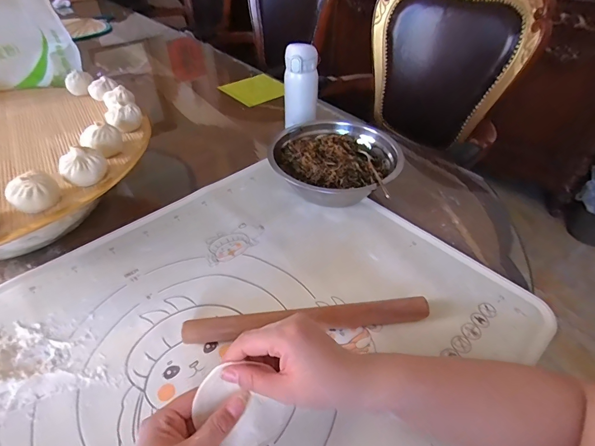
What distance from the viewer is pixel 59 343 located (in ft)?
1.263

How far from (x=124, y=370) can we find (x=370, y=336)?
0.264 meters

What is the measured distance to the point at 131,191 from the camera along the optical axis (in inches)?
22.62

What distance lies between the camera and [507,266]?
0.468m

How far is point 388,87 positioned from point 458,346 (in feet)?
3.554

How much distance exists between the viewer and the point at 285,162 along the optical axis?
1.831 feet

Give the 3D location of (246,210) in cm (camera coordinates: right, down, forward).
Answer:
(-8.0, -2.0, 54.5)

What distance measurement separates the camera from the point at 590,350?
1.224 m

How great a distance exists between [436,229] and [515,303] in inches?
5.73

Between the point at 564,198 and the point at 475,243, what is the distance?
143.5 cm

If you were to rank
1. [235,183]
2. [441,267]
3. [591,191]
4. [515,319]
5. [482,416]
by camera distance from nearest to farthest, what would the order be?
[482,416]
[515,319]
[441,267]
[235,183]
[591,191]

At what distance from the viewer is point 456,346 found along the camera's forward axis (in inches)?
15.07

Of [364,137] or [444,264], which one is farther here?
[364,137]

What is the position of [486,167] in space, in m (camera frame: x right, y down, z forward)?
(0.910, -0.267, 1.682)

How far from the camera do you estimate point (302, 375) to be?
0.885 ft

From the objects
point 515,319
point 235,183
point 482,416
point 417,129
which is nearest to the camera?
point 482,416

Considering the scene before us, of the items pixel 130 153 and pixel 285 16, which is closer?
pixel 130 153

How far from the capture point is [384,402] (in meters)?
0.281

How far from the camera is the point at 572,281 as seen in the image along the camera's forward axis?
4.552ft

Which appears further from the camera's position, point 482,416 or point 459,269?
point 459,269

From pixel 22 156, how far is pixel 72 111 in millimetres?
119

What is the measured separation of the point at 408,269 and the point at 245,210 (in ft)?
0.837

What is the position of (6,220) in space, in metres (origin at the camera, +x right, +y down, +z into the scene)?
(-0.289, -0.002, 0.346)
